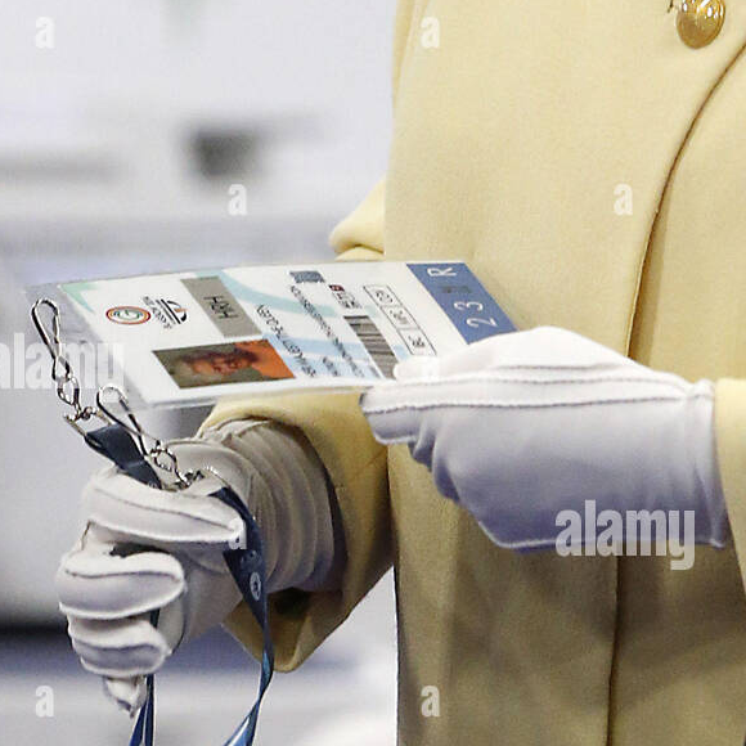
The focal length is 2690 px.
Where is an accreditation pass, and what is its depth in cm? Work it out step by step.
Pixel: (269, 324)
Opposite edges: (62, 338), (500, 311)
Apparent size = sqrt((500 - 62)^2 + (338 - 311)^2) = 439 px
Actual size ≈ 18.2 cm
Distance from the camera = focal length * actual size / apparent size = 2690 * 18.2 / 439 = 111.5 cm
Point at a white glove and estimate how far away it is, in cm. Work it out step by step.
Pixel: (556, 437)
Opposite edges: (362, 400), (715, 471)
Apparent size = sqrt((715 - 362)^2 + (471 - 400)^2) = 360 px
Actual size ≈ 14.6 cm
Distance from the camera = focal length * actual size / apparent size = 2690 * 14.6 / 360 = 109.1 cm
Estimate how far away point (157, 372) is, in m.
1.06
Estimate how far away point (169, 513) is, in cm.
112.5
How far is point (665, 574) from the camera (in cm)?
116.7
